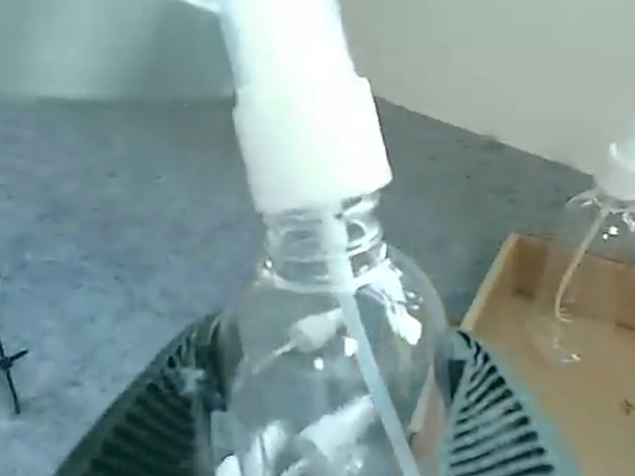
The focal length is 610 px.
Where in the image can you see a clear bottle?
(321, 356)

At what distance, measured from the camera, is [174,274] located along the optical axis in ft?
1.263

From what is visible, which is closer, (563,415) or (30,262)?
(563,415)

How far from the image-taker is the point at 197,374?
0.338 ft

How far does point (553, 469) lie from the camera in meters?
0.079

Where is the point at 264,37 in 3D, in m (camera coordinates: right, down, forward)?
(-0.007, -0.028, 0.086)

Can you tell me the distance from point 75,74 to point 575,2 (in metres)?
0.417

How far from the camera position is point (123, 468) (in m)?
0.085

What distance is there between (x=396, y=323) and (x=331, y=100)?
3.7 cm

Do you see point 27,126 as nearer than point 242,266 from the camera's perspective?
No

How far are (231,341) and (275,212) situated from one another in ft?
0.091

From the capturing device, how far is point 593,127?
45.2 centimetres

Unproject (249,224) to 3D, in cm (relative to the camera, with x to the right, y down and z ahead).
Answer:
(-4.6, -0.9, 42.2)

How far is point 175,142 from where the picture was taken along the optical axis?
0.508 metres

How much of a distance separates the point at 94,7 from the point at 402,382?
0.072 meters

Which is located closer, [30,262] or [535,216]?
[30,262]

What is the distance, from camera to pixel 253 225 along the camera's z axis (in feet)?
1.381

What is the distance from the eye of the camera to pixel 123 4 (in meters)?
0.089
